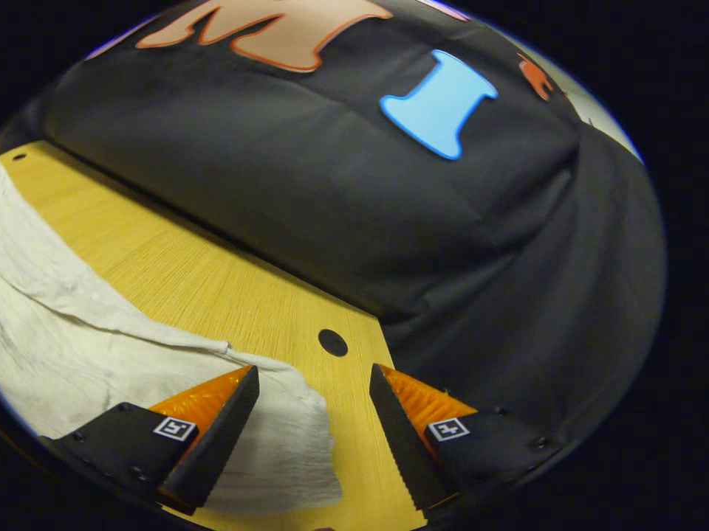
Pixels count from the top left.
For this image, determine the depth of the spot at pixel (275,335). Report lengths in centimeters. 27.1 cm
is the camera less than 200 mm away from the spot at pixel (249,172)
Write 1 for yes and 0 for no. 0
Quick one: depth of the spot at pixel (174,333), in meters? 0.162 m
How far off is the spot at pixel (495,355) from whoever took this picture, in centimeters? 48.0 cm
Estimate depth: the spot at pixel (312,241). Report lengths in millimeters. 356 mm
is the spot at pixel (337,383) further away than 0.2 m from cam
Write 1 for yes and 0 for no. 1
